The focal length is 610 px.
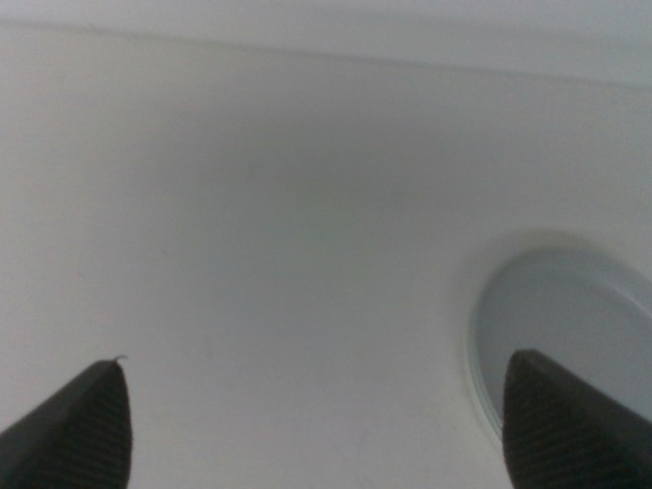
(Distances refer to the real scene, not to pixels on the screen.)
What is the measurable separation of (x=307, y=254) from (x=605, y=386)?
0.231 m

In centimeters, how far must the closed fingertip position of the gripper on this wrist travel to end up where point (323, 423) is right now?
27.9

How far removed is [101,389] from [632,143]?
0.625m

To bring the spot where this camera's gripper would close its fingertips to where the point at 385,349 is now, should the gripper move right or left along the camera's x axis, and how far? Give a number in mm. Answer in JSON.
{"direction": "right", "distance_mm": 43}

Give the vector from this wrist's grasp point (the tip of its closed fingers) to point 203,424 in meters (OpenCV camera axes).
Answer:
(-0.072, 0.077, 0.247)

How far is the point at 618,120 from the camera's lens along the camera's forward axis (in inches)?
24.73

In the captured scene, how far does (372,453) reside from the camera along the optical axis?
1.259 ft

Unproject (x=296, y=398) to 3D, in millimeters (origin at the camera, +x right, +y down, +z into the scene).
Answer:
(-19, 98, 390)

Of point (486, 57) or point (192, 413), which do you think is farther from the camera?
point (486, 57)

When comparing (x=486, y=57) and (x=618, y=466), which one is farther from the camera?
(x=486, y=57)

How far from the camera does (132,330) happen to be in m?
0.382

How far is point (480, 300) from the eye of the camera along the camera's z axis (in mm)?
462

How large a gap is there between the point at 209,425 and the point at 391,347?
0.443 feet

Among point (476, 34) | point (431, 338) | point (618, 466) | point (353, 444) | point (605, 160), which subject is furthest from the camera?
point (605, 160)

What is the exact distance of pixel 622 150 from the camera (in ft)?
1.989

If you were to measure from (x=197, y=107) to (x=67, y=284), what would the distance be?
18.2cm

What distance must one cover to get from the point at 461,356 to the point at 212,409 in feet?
0.580

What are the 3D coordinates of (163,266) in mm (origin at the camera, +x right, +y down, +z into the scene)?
(-109, 15, 410)

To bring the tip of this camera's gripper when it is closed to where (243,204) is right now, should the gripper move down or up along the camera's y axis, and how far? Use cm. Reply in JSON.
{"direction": "up", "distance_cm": 6.1}

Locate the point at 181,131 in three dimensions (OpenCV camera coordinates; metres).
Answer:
(-0.113, -0.088, 0.474)

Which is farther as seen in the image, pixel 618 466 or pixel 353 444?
pixel 353 444

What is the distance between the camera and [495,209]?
20.59 inches

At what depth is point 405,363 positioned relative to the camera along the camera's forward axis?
1.386 feet

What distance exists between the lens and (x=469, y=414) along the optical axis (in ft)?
1.354

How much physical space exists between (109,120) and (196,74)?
0.283 ft

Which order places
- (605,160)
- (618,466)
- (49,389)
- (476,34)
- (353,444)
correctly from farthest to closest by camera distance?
(605,160) > (476,34) > (353,444) > (49,389) > (618,466)

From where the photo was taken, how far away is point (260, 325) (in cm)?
40.9
